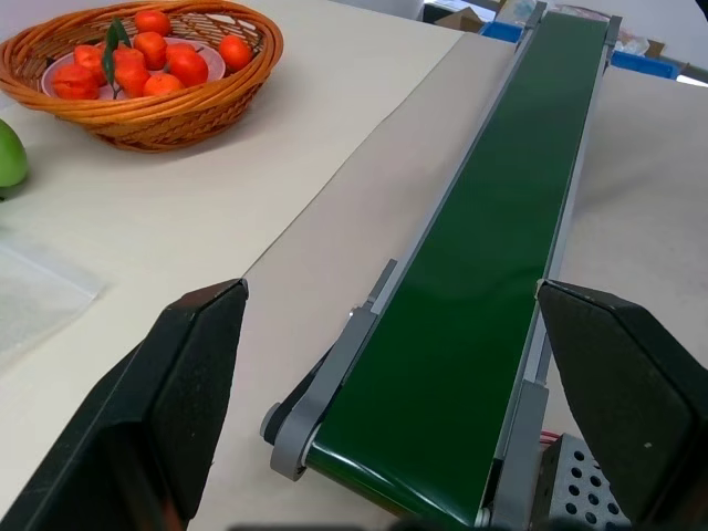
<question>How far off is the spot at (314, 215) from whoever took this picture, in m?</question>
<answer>0.376 m.</answer>
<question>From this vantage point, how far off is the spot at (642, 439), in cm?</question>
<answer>6.8 cm.</answer>
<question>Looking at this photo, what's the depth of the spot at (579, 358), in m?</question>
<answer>0.086 m.</answer>
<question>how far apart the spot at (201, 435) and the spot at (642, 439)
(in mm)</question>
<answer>71 mm.</answer>
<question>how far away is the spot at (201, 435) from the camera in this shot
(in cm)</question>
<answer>7.3 cm.</answer>
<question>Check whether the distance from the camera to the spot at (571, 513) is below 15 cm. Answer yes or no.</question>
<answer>No.</answer>
